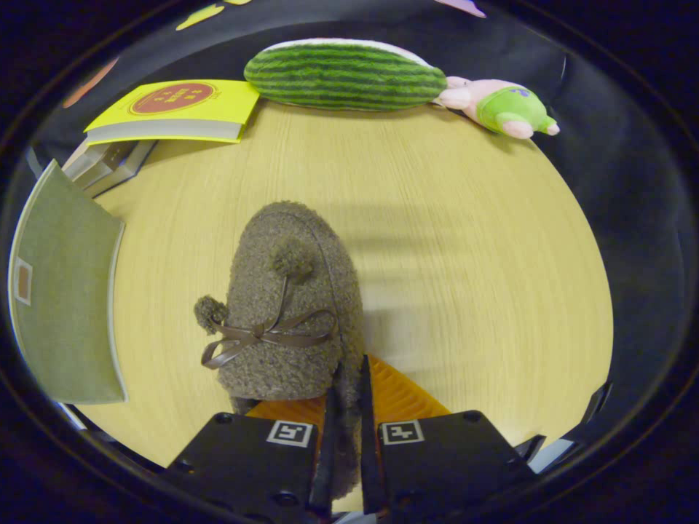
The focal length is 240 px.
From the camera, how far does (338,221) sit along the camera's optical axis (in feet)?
0.685

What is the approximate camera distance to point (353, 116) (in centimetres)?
28.9

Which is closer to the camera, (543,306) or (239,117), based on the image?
(543,306)

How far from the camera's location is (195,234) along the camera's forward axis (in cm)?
19.9

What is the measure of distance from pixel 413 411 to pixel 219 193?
27.3 cm

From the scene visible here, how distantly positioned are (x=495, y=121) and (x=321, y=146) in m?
0.267

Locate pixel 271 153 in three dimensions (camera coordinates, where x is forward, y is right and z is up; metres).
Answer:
(0.245, -0.093, 0.151)

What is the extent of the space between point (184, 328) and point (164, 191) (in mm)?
212

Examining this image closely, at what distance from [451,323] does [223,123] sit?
1.199 feet

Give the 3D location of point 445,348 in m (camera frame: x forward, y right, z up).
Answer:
(0.168, 0.079, -0.081)

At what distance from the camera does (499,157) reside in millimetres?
284

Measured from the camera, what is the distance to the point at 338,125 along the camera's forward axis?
0.900 feet

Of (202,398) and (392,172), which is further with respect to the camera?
(392,172)

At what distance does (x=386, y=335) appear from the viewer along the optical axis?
0.171 meters

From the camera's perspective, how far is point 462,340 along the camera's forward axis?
0.171m

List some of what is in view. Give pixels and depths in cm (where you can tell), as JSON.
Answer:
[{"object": "striped watermelon-shaped cushion", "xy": [344, 75]}, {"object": "wooden table", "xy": [456, 240], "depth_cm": 20.8}, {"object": "fuzzy brown-grey slipper shoe", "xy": [289, 306]}, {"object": "storage box", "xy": [65, 291]}, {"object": "yellow book", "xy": [180, 109]}]

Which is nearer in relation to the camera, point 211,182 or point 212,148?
point 211,182

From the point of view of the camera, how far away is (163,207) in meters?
0.213
